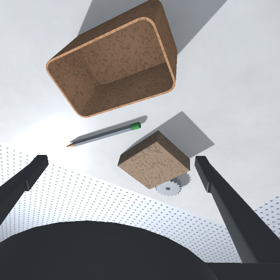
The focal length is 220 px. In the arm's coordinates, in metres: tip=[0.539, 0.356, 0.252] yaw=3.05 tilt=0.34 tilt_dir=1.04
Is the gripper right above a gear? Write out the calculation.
Gear: pixel (170, 187)
Where the gripper would land: (152, 53)
Error right in the picture ≈ 0.044 m
Error up in the picture ≈ -0.240 m
Picture right, in the arm's axes = (cos(yaw), sin(yaw)) = (cos(3.05), sin(3.05)) = (-0.996, 0.091)
Picture up, in the arm's axes = (-sin(yaw), cos(yaw)) = (-0.091, -0.996)
Move = error right × picture right + error up × picture up = 0.044 × (-0.996, 0.091) + (-0.240) × (-0.091, -0.996) = (-0.022, 0.243) m
Goal = tip + move = (0.539, 0.356) + (-0.022, 0.243) = (0.517, 0.599) m
Distance to move = √((-0.022)² + 0.243²) = 0.244 m
Lined up (within 0.02 m)? 0.244 ≥ 0.02, so no
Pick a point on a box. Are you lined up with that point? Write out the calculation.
Box: pixel (154, 161)
Where the gripper would land: (152, 53)
Error right in the picture ≈ 0.013 m
Error up in the picture ≈ -0.160 m
Picture right, in the arm's axes = (cos(yaw), sin(yaw)) = (cos(3.05), sin(3.05)) = (-0.996, 0.091)
Picture up, in the arm's axes = (-sin(yaw), cos(yaw)) = (-0.091, -0.996)
Move = error right × picture right + error up × picture up = 0.013 × (-0.996, 0.091) + (-0.160) × (-0.091, -0.996) = (0.002, 0.161) m
Goal = tip + move = (0.539, 0.356) + (0.002, 0.161) = (0.541, 0.517) m
Distance to move = √(0.002² + 0.161²) = 0.161 m
Lined up (within 0.02 m)? 0.161 ≥ 0.02, so no
